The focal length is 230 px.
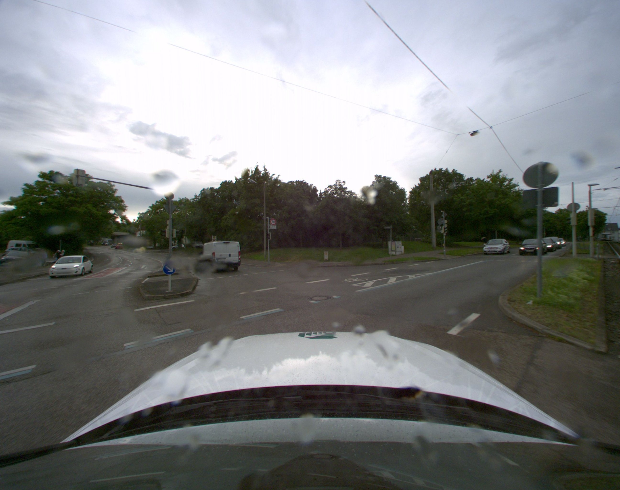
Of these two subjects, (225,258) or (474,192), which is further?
(474,192)

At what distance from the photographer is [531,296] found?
5.20 metres

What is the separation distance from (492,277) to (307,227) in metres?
22.8

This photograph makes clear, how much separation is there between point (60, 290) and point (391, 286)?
589 inches

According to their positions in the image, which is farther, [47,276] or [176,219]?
[176,219]

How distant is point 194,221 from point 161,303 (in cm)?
4458

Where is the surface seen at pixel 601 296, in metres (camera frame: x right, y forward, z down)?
(6.99, 5.65, 1.28)

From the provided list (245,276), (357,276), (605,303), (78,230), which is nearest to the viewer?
(605,303)

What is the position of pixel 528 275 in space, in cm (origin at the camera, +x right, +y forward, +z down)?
(800, 868, 117)

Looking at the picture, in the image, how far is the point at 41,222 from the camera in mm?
39006

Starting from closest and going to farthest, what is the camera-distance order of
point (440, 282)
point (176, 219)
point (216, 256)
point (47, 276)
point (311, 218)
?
1. point (440, 282)
2. point (216, 256)
3. point (47, 276)
4. point (311, 218)
5. point (176, 219)

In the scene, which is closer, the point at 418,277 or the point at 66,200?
the point at 418,277

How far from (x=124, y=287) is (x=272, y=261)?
15020 millimetres

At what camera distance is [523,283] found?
673 cm

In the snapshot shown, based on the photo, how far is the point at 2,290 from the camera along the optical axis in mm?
11778

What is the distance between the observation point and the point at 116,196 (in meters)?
43.2

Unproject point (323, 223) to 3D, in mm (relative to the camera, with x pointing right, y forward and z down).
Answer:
(1071, 26723, -2280)

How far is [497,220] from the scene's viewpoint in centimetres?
3294

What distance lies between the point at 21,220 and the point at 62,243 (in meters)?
5.22

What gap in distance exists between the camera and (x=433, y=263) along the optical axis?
16.6 m

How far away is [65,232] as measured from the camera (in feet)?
117

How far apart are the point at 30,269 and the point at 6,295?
15.9 m

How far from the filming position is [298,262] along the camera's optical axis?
2241 cm
